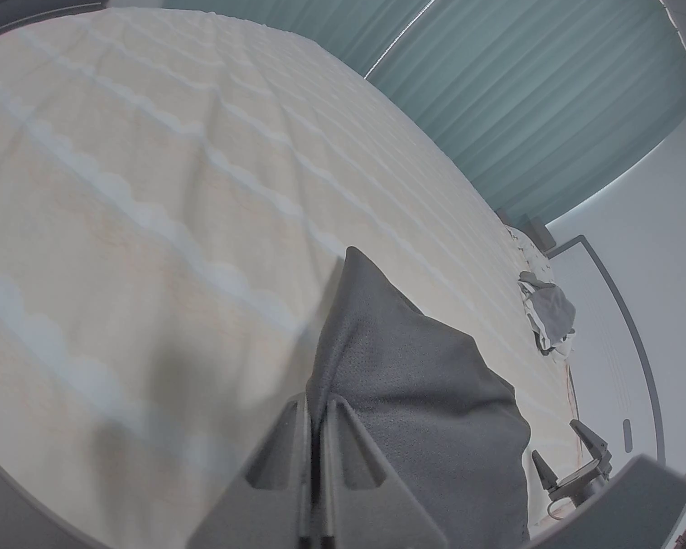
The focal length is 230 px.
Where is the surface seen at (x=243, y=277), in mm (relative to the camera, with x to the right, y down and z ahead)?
(-52, 1, 118)

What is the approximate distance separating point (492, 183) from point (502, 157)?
0.666 feet

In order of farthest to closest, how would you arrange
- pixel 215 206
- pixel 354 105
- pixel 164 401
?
pixel 354 105, pixel 215 206, pixel 164 401

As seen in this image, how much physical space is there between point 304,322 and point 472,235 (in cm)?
53.1

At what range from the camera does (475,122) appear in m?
1.240

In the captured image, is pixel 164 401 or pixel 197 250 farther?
pixel 197 250

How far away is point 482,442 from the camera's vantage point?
6.82 inches

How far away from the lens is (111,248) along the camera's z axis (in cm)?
7.6

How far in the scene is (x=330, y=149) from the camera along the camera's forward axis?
0.257m

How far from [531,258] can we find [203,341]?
153.2cm

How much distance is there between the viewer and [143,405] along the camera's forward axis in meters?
0.063

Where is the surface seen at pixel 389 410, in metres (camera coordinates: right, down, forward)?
(0.030, 0.082, 0.131)

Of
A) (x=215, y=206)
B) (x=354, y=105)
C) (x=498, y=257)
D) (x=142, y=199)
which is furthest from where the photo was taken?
(x=498, y=257)

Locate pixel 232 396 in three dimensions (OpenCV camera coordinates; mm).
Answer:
(-47, 53, 87)

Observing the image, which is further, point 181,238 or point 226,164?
point 226,164

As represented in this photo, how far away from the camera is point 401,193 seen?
33.1cm

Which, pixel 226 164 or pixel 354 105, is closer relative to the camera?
pixel 226 164

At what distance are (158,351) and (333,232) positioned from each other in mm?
145

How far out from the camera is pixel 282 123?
0.718ft

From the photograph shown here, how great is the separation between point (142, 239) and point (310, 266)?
9.9cm

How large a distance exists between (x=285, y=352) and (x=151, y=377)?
0.209 feet

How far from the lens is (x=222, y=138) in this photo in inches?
6.06

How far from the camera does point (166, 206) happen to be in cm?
10.3
